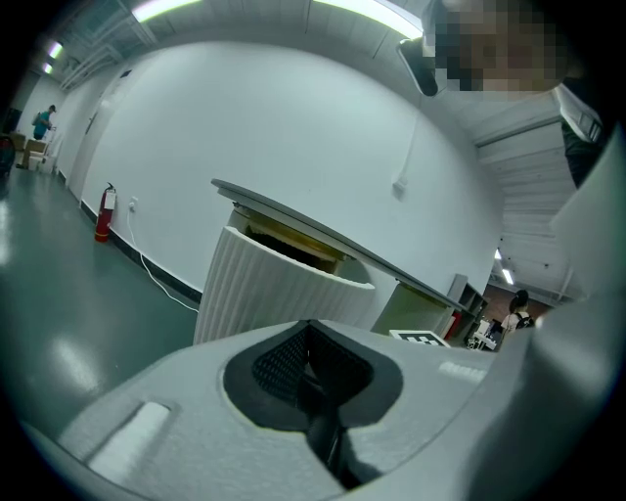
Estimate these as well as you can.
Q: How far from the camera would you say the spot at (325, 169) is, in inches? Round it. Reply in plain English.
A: The spot at (325, 169) has a depth from the camera of 32in.
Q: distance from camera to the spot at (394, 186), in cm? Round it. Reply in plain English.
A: The range from the camera to the spot at (394, 186) is 89cm.
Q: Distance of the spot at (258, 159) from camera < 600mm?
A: no
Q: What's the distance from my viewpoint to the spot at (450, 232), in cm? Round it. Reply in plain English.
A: The spot at (450, 232) appears at a camera distance of 101cm.
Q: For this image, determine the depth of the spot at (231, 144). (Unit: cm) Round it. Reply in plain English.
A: The spot at (231, 144) lies at roughly 73cm from the camera.
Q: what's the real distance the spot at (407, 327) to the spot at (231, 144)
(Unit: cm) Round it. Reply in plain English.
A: Straight-line distance, the spot at (407, 327) to the spot at (231, 144): 139cm.
